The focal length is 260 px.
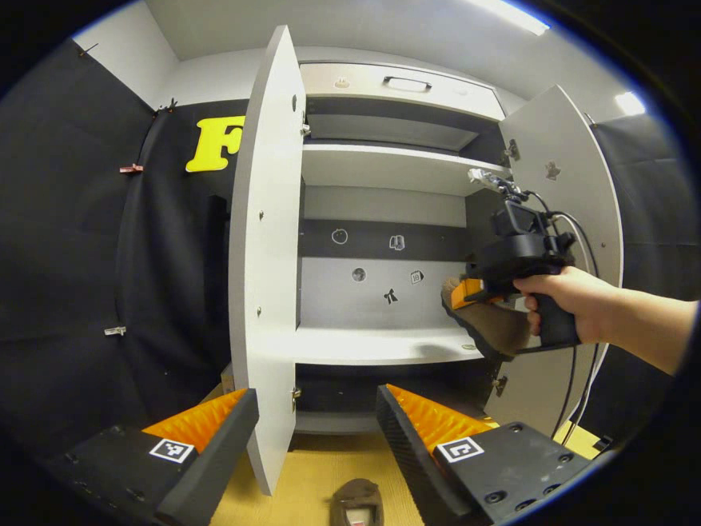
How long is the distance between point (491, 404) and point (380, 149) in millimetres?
682

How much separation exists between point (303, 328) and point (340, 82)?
0.700 meters

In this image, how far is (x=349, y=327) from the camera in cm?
68.1

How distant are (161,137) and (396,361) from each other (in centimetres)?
124.7

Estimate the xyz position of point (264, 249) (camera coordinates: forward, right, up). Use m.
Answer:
(0.243, -0.085, 0.015)

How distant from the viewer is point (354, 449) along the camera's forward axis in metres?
0.475

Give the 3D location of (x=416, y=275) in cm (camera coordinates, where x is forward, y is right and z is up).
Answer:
(75.7, 20.2, -4.1)

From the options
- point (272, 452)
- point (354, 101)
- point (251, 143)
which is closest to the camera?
point (251, 143)

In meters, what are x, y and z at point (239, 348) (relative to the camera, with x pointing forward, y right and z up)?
(0.188, -0.092, -0.082)

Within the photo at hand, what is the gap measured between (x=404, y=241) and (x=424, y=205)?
14.5 centimetres

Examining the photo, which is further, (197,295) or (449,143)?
(197,295)

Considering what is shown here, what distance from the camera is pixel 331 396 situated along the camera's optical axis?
572mm

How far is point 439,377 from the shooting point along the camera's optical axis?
679 millimetres

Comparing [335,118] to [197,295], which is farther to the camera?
[197,295]

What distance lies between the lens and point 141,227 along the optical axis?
71.8cm

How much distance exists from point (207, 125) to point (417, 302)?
116.4cm

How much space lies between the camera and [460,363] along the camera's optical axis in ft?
2.191

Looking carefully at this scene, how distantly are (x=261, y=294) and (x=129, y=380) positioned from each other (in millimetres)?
979

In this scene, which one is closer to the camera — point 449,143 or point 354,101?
point 354,101

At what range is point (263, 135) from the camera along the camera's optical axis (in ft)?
0.682

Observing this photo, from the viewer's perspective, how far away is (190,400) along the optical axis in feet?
2.473

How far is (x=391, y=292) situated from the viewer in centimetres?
75.0

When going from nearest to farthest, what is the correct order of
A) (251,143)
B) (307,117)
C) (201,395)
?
(251,143) → (307,117) → (201,395)
